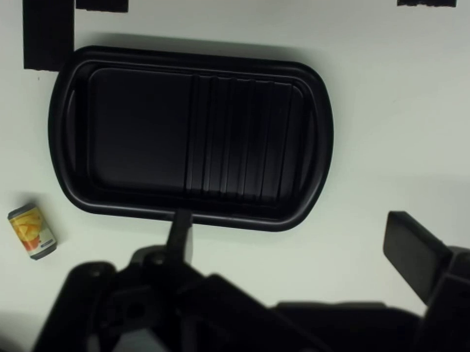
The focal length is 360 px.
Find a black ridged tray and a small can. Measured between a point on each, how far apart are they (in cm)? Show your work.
Black ridged tray: at (192, 136), depth ~ 33.8 cm
Small can: at (33, 231), depth ~ 35.3 cm
Difference in the image plane ~ 18.3 cm
Depth difference = 35.3 - 33.8 = 1.5 cm
Distance = sqrt(difference in the image plane**2 + depth difference**2) = sqrt(18.3**2 + 1.5**2) = 18.4 cm
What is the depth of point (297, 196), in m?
0.33
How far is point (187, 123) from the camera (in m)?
0.34
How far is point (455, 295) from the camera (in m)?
0.09
